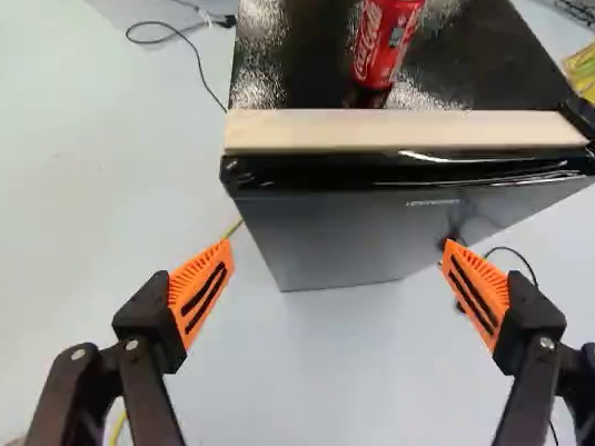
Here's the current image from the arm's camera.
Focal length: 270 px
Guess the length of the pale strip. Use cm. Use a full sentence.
Physically, the pale strip is about 43.3cm in length.

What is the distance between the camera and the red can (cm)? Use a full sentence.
The camera is separated from the red can by 27.8cm.

